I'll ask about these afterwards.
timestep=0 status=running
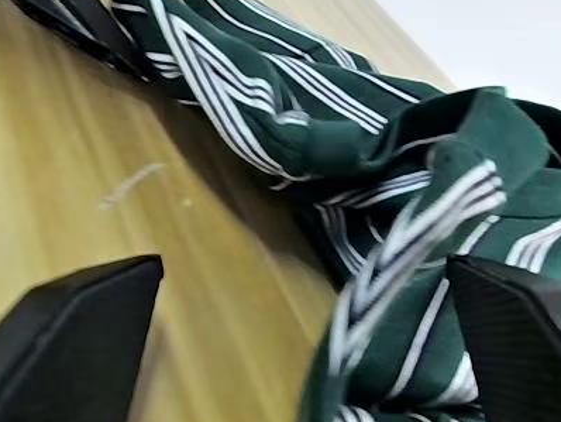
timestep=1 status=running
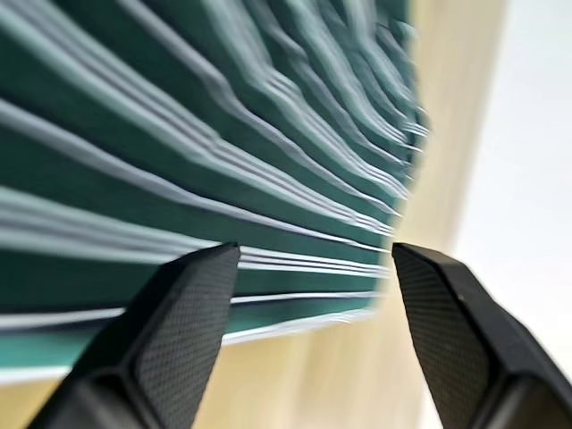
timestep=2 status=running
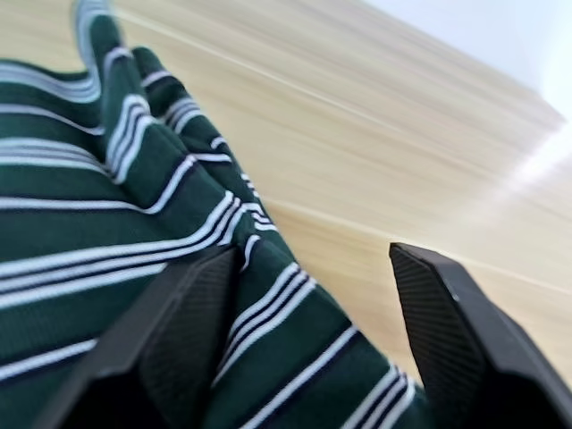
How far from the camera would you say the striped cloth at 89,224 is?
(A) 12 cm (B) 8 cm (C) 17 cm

B

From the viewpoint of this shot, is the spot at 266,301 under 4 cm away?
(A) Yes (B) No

B

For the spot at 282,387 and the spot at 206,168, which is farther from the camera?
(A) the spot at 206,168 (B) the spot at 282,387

A

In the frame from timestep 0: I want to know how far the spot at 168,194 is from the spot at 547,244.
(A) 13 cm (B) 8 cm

A

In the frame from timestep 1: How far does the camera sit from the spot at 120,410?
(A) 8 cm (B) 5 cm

B

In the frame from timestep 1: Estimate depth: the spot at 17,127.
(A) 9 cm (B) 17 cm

A

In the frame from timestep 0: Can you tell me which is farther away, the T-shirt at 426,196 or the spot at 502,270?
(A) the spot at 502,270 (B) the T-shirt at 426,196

B

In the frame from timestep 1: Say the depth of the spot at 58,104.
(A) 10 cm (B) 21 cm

A

